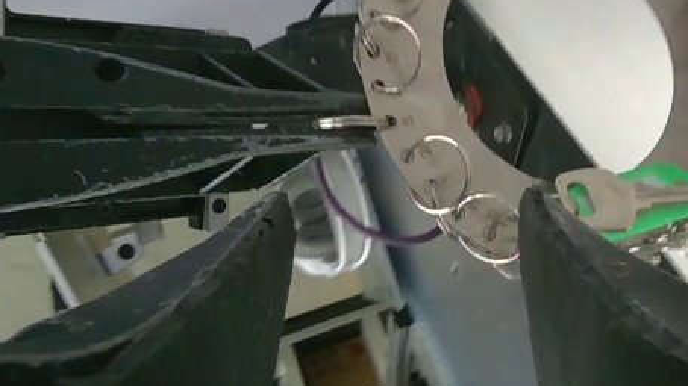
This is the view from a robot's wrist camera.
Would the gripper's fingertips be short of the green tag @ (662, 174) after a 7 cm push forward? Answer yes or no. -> no
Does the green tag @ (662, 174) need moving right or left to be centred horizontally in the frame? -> left
